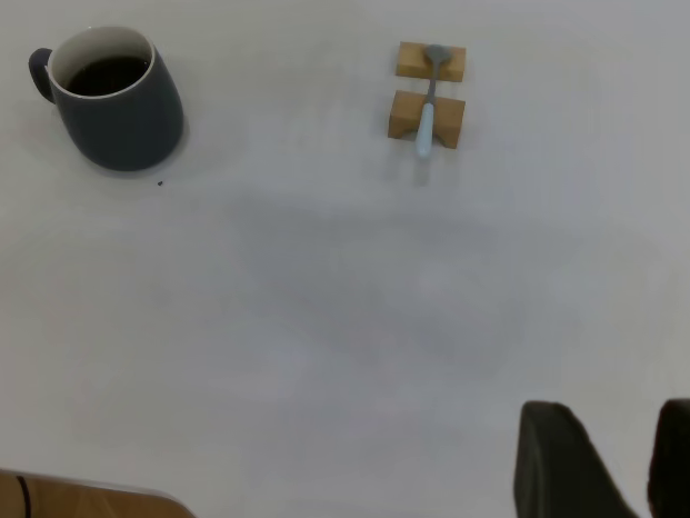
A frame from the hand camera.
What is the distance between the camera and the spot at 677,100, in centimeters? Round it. 62 cm
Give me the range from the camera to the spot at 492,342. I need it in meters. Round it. 0.50 m
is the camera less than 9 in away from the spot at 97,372 no
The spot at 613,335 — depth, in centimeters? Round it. 51 cm
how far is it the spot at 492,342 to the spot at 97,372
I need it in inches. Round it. 11 in
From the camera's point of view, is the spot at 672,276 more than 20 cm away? yes
